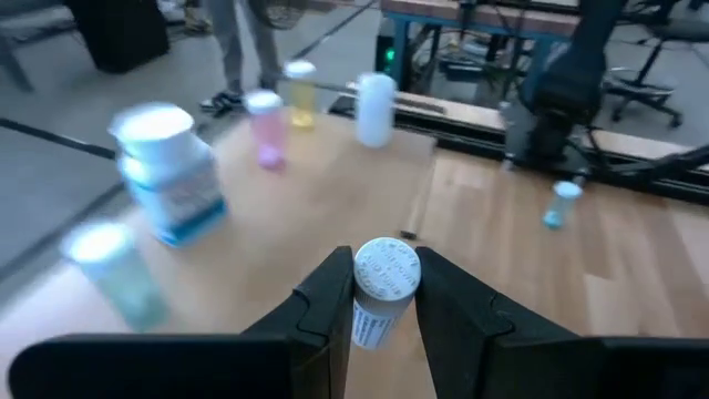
Query: A caption banner slides in from one edge of the photo. From which edge, bottom or top, must it come to cover the pink bottle at 264,103 before the white cap at 388,264?
Result: top
Query: Is the small white-capped medicine bottle at 166,160 less or more of a hazard to an arm working on the left side of the view than to one on the right?
Result: more
Query: In a left-right flipped copy of this picture, which side would the small white-capped medicine bottle at 166,160 be on relative to the white cap at 388,264, left or right?
Result: right
